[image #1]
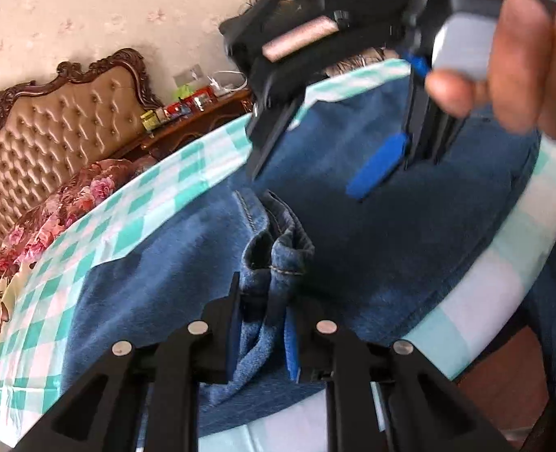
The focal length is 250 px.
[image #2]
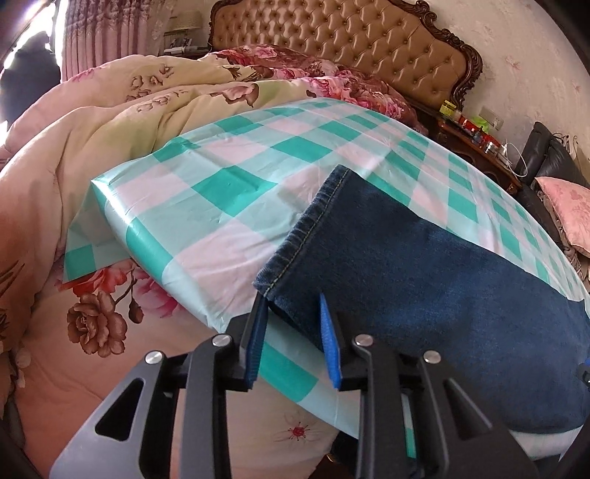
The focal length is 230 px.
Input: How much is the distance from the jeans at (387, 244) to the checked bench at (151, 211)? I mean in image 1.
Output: 324 mm.
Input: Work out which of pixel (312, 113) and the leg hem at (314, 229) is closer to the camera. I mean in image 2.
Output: The leg hem at (314, 229).
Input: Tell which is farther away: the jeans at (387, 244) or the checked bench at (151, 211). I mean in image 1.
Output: The checked bench.
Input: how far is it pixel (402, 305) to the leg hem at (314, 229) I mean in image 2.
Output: 80 mm.
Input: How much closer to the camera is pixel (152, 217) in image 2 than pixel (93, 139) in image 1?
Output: 969 mm.
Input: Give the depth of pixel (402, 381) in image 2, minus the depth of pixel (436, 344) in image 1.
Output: -43 mm.
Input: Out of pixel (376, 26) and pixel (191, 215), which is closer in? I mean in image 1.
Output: Pixel (376, 26).
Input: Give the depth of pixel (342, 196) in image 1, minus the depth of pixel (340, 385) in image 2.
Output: 127 mm.
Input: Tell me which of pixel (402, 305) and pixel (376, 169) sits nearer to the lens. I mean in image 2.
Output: Pixel (402, 305).
